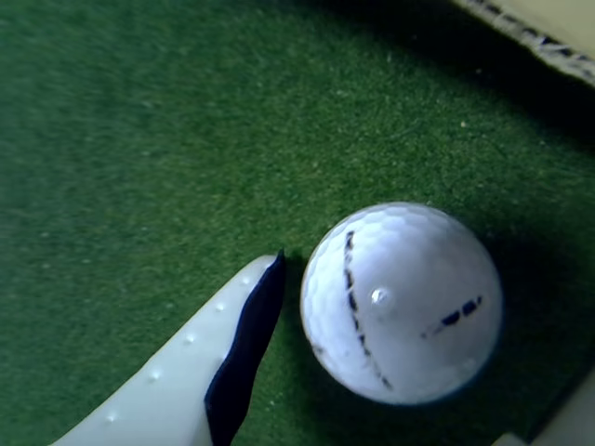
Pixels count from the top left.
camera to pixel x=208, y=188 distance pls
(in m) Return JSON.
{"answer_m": 0.107}
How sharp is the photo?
The photo is somewhat soft and blurry, especially toward the left side.
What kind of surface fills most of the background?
It is a green surface that looks like short artificial turf or felt.
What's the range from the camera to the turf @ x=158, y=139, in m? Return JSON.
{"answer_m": 0.102}
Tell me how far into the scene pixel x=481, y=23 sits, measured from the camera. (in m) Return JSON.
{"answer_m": 0.084}
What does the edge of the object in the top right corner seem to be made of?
Corrugated cardboard
